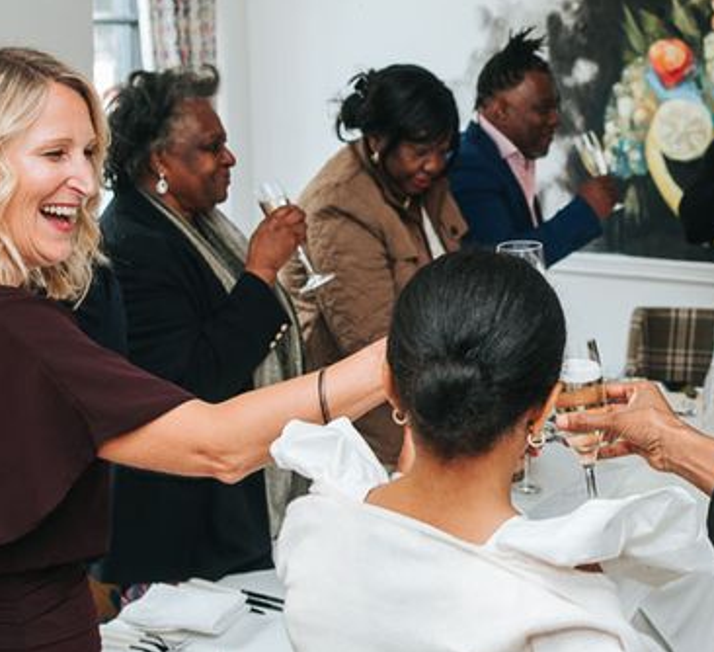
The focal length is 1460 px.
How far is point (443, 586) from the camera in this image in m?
1.39

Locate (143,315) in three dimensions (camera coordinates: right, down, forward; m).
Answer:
(-0.45, -0.02, 3.12)

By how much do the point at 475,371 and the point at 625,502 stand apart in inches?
7.7

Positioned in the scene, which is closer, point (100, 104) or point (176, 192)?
point (100, 104)

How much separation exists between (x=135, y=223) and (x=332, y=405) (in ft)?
4.94

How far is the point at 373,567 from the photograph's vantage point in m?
1.42

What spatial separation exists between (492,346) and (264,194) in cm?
197

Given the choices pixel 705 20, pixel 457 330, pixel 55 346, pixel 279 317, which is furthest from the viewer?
pixel 705 20

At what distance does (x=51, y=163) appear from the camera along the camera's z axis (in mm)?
1828

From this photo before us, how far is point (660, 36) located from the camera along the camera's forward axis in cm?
630

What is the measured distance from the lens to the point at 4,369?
1693 mm

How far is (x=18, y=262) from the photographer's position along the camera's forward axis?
180 cm

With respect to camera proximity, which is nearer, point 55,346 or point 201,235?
point 55,346

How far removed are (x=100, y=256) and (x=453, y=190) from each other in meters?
2.24

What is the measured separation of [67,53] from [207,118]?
1.35 metres

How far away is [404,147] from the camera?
12.2 feet

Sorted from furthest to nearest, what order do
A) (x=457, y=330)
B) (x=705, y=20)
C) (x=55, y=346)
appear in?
(x=705, y=20)
(x=55, y=346)
(x=457, y=330)

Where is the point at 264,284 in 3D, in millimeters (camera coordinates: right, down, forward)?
(-198, -90, 3135)

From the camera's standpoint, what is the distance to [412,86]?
367 centimetres

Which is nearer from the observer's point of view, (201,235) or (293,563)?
(293,563)

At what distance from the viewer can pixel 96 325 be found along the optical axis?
106 inches

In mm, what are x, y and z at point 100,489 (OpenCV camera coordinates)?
(-316, 201, 1812)

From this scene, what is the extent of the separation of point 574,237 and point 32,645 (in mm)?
2799
